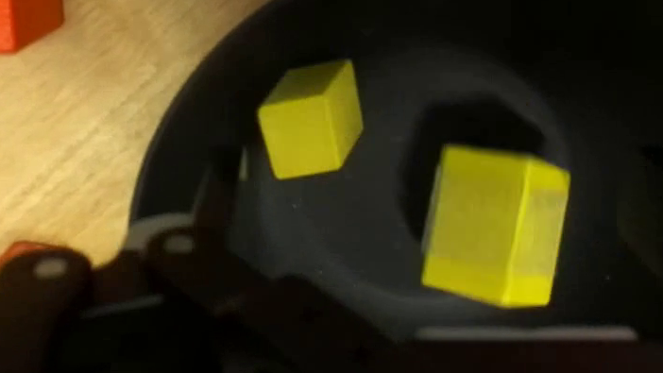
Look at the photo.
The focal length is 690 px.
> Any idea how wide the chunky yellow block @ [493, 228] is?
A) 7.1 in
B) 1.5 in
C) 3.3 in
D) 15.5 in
B)
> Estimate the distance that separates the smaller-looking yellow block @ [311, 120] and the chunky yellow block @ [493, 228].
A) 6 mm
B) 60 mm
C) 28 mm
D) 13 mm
B)
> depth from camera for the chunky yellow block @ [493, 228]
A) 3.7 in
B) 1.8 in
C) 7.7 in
C)
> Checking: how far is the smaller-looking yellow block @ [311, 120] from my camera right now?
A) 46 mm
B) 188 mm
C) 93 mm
B)
